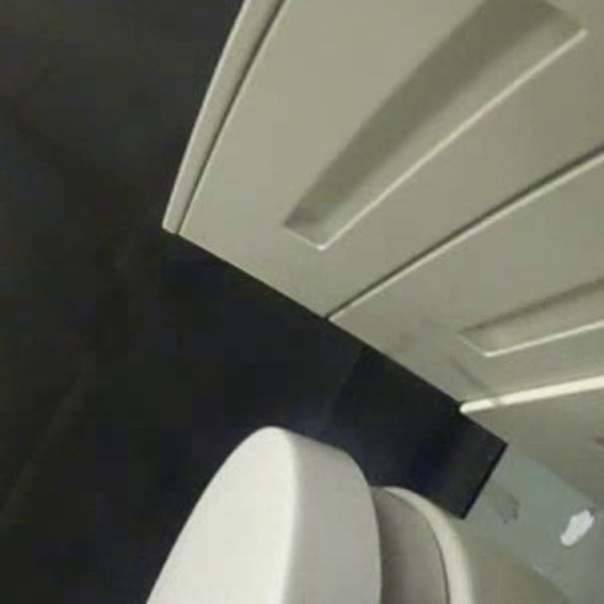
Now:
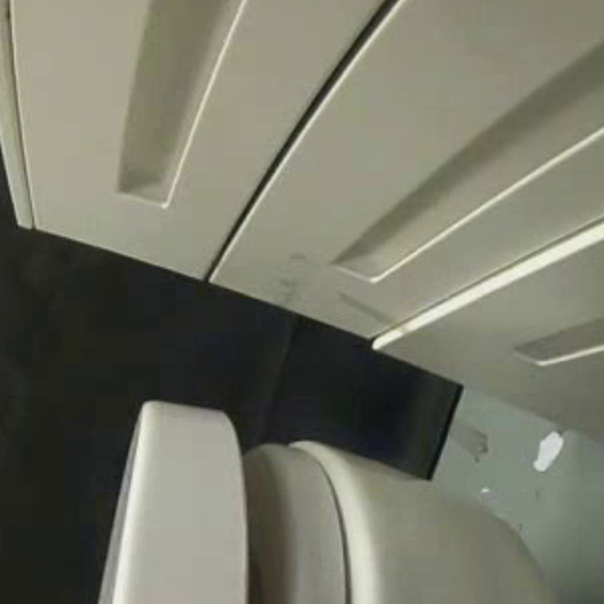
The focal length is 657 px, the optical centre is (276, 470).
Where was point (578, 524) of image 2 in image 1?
[594, 599]
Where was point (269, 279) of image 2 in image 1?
[389, 331]
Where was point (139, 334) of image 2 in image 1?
[205, 336]
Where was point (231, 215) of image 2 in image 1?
[381, 271]
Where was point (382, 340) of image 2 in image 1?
[472, 405]
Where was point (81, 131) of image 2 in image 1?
[273, 169]
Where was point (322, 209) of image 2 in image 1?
[470, 286]
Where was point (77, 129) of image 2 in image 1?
[268, 161]
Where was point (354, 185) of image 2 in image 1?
[510, 275]
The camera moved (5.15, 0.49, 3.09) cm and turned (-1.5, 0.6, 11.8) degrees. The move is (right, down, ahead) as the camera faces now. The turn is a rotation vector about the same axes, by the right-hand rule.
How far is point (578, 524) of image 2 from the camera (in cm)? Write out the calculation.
In image 1: (594, 599)
Lens distortion: too large to triangulate
Depth by eye ≈ 62.1 cm
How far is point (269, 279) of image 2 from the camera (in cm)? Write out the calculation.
In image 1: (389, 331)
Lens distortion: too large to triangulate
Depth by eye ≈ 40.5 cm
